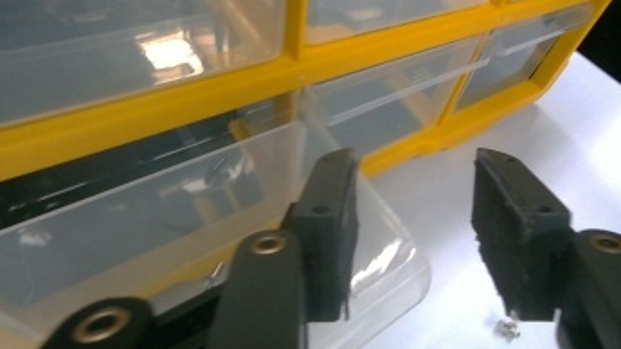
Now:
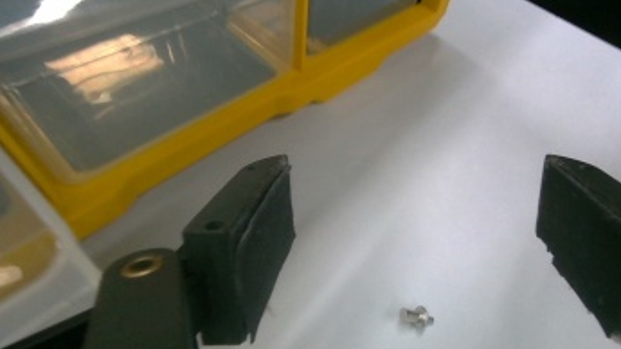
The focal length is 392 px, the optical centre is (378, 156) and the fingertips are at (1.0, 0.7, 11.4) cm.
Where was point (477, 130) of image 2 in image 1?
[563, 192]
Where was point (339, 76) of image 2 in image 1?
[464, 133]
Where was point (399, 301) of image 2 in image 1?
[497, 314]
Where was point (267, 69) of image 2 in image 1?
[418, 124]
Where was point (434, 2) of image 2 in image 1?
[543, 81]
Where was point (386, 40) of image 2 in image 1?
[502, 109]
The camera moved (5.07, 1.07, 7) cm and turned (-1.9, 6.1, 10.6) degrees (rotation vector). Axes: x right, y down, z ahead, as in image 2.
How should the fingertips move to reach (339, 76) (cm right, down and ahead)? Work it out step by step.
In image 1: (464, 133)
Lens distortion: small
Corrected for the turn = (464, 133) rotated by (1.9, -6.1, -10.6) degrees = (415, 109)
Disparity in x = 415 − 339 = 76 px
Pixels from centre = 415 − 378 = 37 px
Depth = (focal length × move right − pixels from centre × move ahead) ÷ disparity = (392 × 5.07 − 37 × 7) ÷ 76 = (1987.44 − 259) ÷ 76 = 1728.44 ÷ 76 = 22.7 cm
Right of the camera = (x − centre x) × depth ÷ focal length = (339 − 378) × 22.7 ÷ 392 = -2.3 cm
Down from the camera = (y − centre y) × depth ÷ focal length = (76 − 156) × 22.7 ÷ 392 = -4.6 cm
Offset = (right, down, depth) − fingertips = (-2.3, -4.6, 22.7) − (1.0, 0.7, 11.4) = (-3.3, -5.3, 11.3) cm
Between the fingers? no
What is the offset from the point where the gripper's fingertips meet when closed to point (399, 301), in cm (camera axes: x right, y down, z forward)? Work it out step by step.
In image 1: (497, 314)
Lens distortion: small
Corrected for the turn = (497, 314) rotated by (1.9, -6.1, -10.6) degrees = (476, 275)
Disparity in x = 476 − 399 = 77 px
Pixels from centre = 476 − 378 = 98 px
Depth = (focal length × move right − pixels from centre × move ahead) ÷ disparity = (392 × 5.07 − 98 × 7) ÷ 77 = (1987.44 − 686) ÷ 77 = 1301.44 ÷ 77 = 16.9 cm
Right of the camera = (x − centre x) × depth ÷ focal length = (399 − 378) × 16.9 ÷ 392 = 0.9 cm
Down from the camera = (y − centre y) × depth ÷ focal length = (301 − 156) × 16.9 ÷ 392 = 6.3 cm
Offset = (right, down, depth) − fingertips = (0.9, 6.3, 16.9) − (1.0, 0.7, 11.4) = (-0.1, 5.6, 5.5) cm
Between the fingers? no
